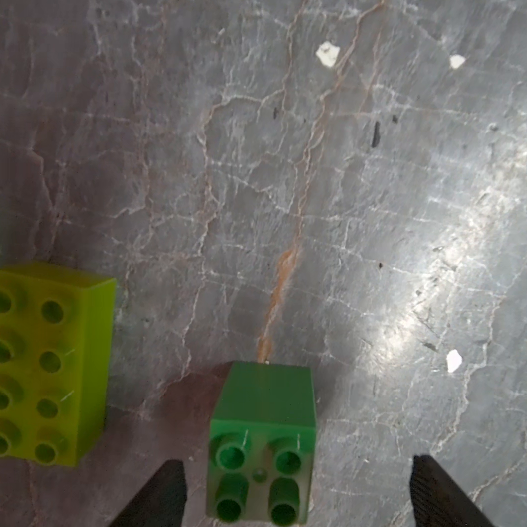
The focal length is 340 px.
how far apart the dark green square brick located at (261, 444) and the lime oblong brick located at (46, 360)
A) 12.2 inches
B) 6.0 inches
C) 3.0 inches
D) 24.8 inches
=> C
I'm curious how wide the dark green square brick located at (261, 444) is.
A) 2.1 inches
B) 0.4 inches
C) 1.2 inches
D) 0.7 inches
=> C
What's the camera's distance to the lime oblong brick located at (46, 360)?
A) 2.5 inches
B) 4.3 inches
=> B
